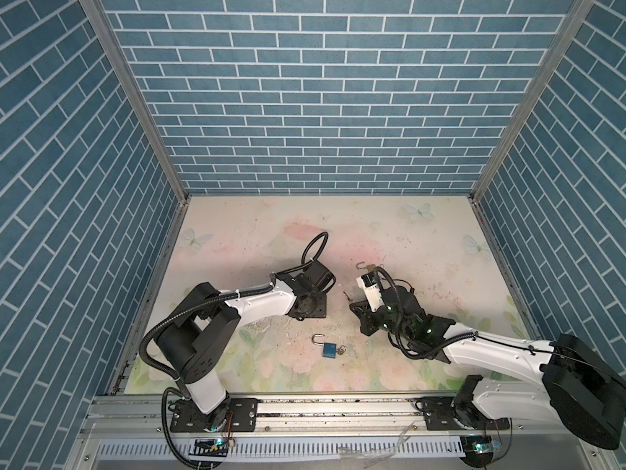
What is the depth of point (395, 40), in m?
0.83
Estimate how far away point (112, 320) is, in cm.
85.0
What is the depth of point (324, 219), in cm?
116.4
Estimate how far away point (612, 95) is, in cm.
69.9
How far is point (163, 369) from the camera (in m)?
0.50
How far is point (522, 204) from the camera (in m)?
1.00
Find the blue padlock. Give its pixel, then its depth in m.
(329, 350), 0.848 m
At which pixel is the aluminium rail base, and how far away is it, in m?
(112, 431), 0.734 m
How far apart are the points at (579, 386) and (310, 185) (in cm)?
97.6
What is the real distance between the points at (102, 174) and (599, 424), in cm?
109.5
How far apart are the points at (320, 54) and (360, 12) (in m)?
0.14
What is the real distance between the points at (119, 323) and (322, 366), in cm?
58.6
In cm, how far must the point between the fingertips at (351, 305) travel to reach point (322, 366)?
17.9
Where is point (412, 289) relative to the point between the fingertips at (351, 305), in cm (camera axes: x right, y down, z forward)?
13.1, -7.1, -12.1
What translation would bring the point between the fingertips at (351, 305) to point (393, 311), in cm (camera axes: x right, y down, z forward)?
7.0, -3.7, -18.6
